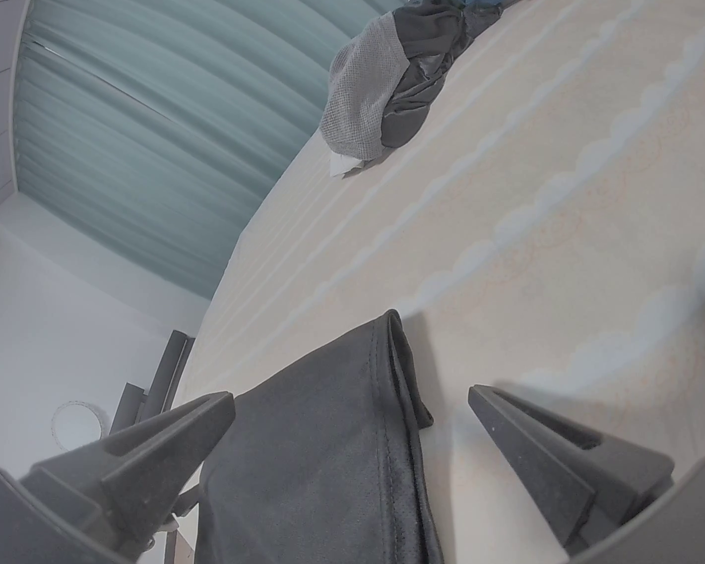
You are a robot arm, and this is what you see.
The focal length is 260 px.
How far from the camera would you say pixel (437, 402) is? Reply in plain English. 114 mm.
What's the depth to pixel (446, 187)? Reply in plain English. 176 mm from the camera.
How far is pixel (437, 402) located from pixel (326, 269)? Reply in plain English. It's about 189 mm.
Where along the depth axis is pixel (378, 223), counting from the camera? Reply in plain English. The depth is 231 mm.
